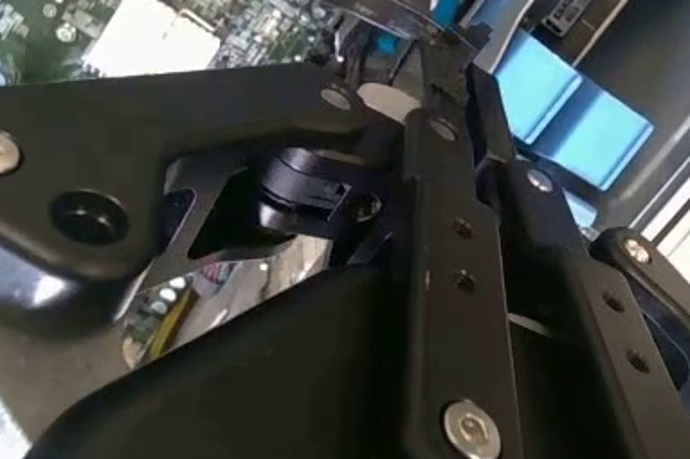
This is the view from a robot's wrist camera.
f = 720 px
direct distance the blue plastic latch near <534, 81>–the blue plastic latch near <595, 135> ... 2.7 centimeters
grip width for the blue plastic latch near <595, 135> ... 2.6 centimeters
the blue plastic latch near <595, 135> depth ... 21.6 centimeters
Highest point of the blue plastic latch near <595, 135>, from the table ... 15.0 centimeters
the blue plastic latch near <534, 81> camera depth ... 20.7 centimeters
